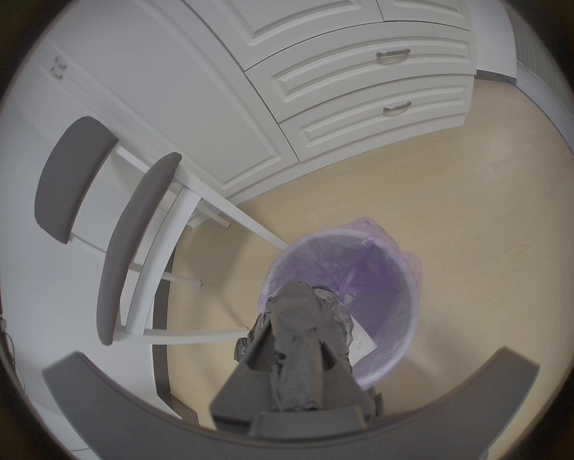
The point at x=333, y=146 vs the point at x=240, y=114, which is nearer the lens? the point at x=240, y=114
Quick check: how far is the point at x=240, y=114 from the point at x=308, y=161? 30.7 cm
At what distance from the camera does the point at x=267, y=143 appear? 49.2 cm
Estimate the camera's range to the point at x=308, y=161. 58.4 cm
Which has the lower depth value, the point at x=345, y=169 or the point at x=384, y=170? the point at x=384, y=170
Please report the distance between the lens and the point at x=402, y=107. 35.7 cm
Quick check: how far is the point at x=267, y=143 from the point at x=345, y=169? 31.1 cm
